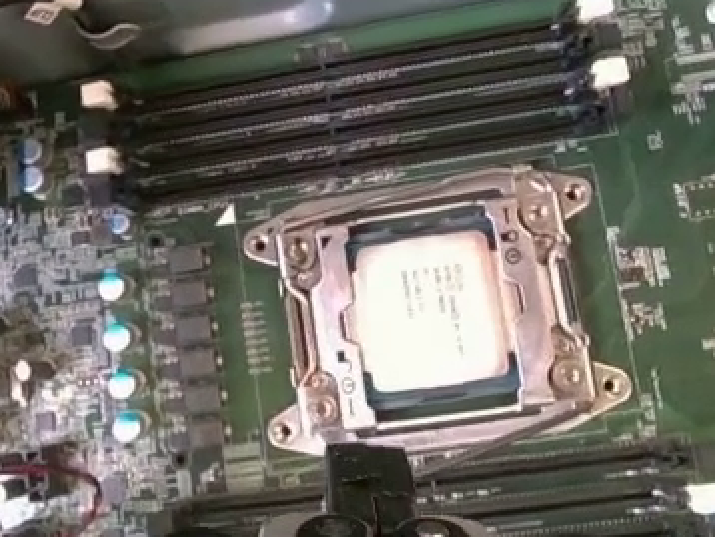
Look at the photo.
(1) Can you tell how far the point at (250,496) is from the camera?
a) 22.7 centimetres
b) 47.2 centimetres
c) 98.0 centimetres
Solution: a) 22.7 centimetres
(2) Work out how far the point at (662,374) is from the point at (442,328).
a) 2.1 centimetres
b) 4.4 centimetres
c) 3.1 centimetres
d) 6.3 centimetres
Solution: d) 6.3 centimetres
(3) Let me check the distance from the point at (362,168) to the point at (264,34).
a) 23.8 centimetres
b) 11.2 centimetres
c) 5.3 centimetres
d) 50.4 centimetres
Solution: c) 5.3 centimetres
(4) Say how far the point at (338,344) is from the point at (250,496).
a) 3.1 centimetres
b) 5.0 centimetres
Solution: b) 5.0 centimetres
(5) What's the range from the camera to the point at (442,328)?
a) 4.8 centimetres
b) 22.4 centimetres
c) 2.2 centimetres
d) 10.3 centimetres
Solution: b) 22.4 centimetres
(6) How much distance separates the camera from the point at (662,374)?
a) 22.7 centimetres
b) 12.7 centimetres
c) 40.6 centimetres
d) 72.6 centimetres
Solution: a) 22.7 centimetres
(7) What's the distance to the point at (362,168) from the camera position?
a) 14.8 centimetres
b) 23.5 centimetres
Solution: b) 23.5 centimetres
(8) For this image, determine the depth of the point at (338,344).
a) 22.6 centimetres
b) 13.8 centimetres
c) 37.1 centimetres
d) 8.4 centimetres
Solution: a) 22.6 centimetres
